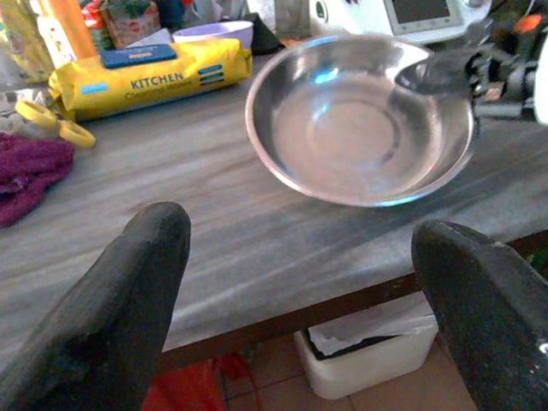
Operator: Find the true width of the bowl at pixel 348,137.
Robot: 15.3 centimetres
